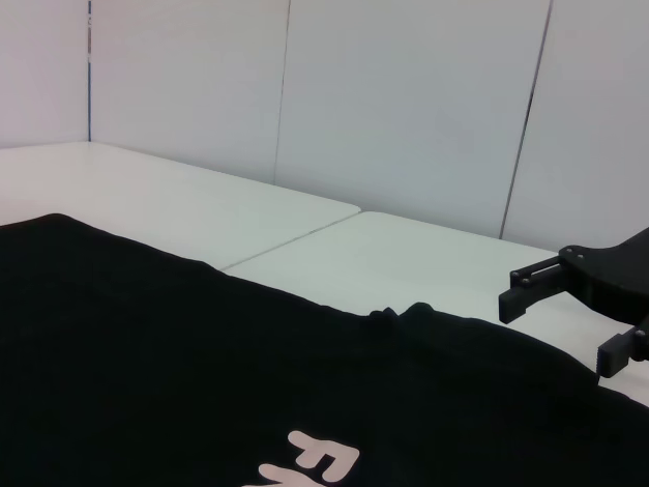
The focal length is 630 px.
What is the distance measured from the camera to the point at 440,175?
92.1 cm

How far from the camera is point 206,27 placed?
1.012 metres

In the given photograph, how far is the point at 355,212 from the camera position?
92.6 cm

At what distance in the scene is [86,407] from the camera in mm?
388

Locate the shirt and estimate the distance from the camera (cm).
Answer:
(150, 361), 44.8 cm

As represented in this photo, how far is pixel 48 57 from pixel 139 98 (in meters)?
0.155

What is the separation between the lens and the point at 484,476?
363 mm

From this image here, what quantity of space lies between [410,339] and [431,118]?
0.474 m

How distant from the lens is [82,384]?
412 mm

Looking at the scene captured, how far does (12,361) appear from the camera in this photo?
430 millimetres

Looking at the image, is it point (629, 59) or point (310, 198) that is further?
point (310, 198)

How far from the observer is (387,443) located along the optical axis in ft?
1.248

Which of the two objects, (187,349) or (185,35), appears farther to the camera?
(185,35)

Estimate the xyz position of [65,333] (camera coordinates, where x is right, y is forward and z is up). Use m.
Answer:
(-0.195, 0.475, -0.067)

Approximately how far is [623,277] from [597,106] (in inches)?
18.55

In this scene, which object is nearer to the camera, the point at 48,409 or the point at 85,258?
the point at 48,409

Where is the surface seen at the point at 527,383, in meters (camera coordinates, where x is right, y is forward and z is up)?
(0.148, 0.463, -0.102)

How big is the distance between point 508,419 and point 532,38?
22.63 inches
